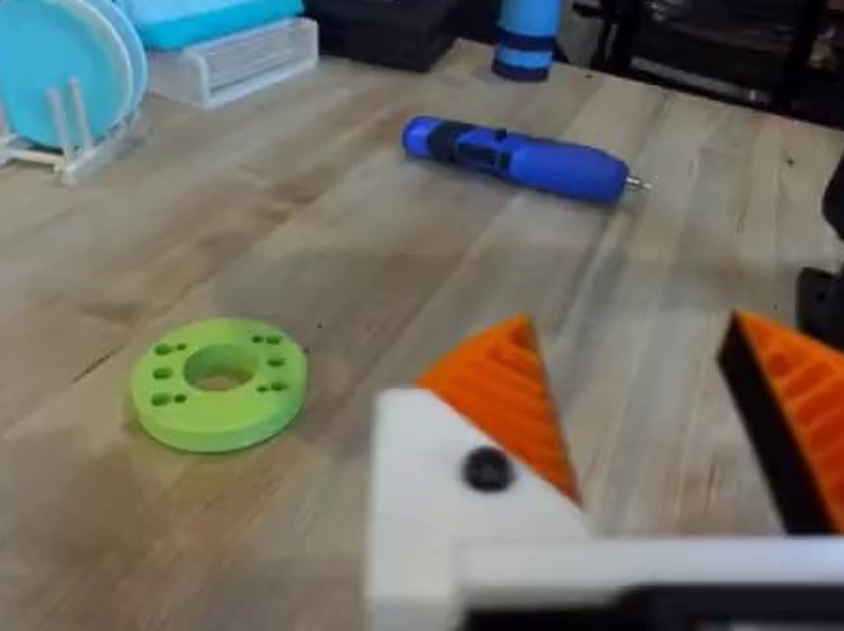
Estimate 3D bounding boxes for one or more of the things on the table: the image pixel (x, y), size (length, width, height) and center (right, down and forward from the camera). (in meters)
green plastic disc: [215, 385]; [0.086, 0.082, 0.021]; [-0.108, 0.040, 0.384] m

